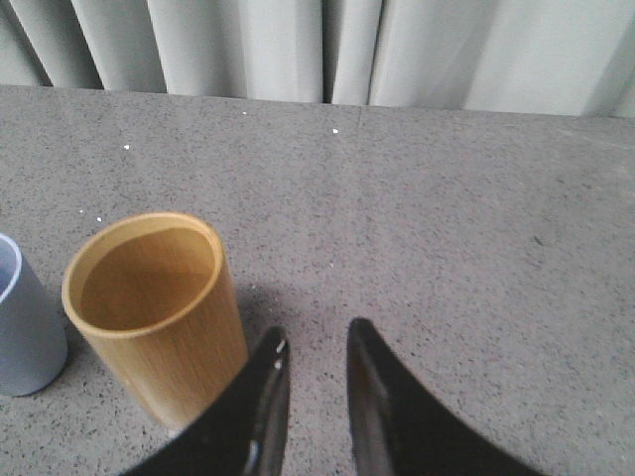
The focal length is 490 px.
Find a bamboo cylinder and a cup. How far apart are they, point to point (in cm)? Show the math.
Bamboo cylinder: pixel (158, 307), depth: about 31.5 cm
Cup: pixel (25, 323), depth: about 29.3 cm
Difference across the image: about 7.2 cm
Depth difference = 31.5 - 29.3 = 2.2 cm
Total distance = sqrt(difference across the image^2 + depth difference^2) = sqrt(7.2^2 + 2.2^2) = 7.5 cm
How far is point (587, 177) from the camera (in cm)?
48.1
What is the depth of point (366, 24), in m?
0.493
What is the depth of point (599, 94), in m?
0.534
